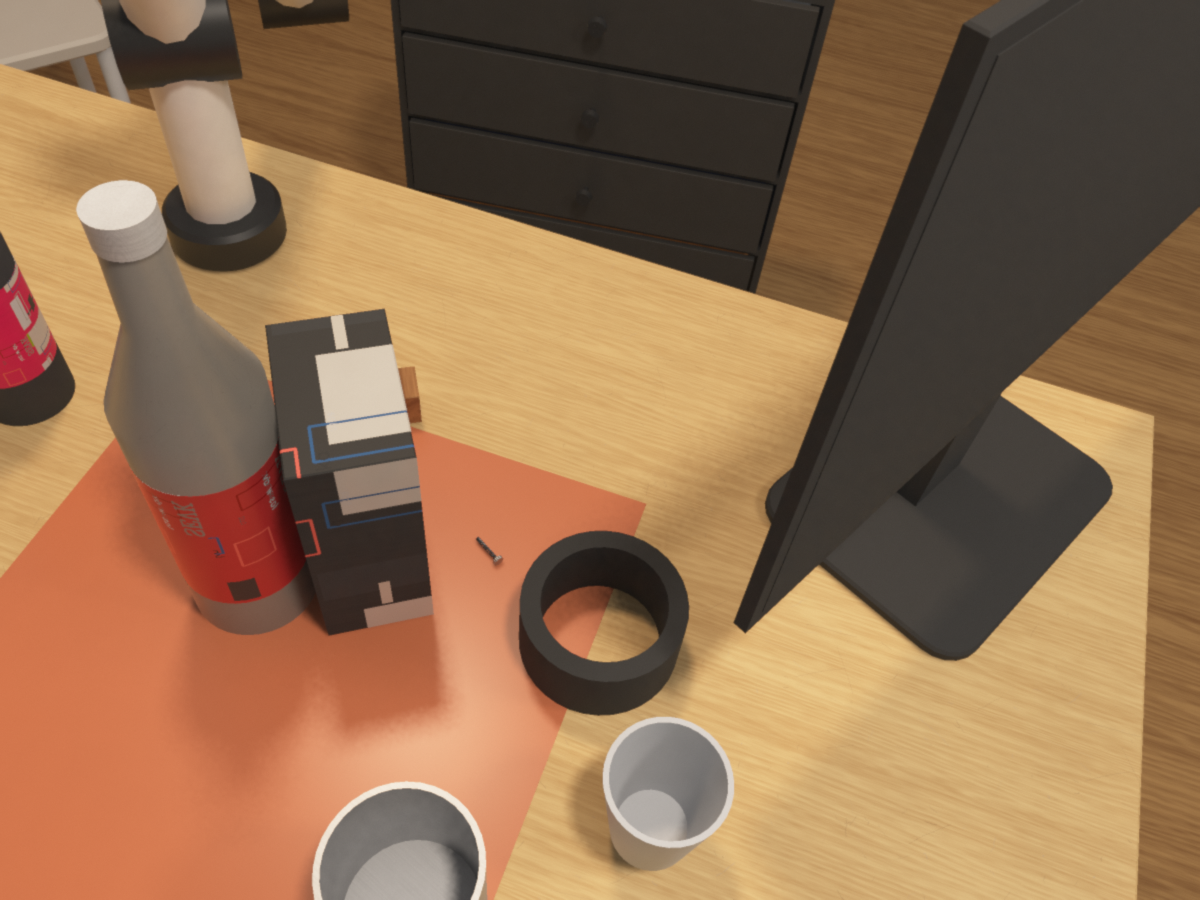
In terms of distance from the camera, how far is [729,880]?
567mm

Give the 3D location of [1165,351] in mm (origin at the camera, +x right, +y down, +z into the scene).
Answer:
(1141, -199, 2090)

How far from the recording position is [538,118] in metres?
1.588

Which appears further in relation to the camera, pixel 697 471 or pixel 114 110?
pixel 114 110

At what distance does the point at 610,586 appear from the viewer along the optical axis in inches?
26.34

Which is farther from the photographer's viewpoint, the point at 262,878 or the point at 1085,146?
the point at 262,878

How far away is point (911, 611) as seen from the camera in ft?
2.184

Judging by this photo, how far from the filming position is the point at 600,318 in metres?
0.815

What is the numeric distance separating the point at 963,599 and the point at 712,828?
263 millimetres

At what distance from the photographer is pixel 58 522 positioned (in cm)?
66.8

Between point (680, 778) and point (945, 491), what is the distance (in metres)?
0.294

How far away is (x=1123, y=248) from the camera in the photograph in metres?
0.602

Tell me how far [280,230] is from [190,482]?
0.377 meters

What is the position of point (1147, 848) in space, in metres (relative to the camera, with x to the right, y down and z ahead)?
(0.781, 0.569, 1.478)

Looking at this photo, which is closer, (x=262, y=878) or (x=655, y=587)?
(x=262, y=878)

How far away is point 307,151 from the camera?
226.0 cm

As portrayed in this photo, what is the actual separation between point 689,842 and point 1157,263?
2.188m
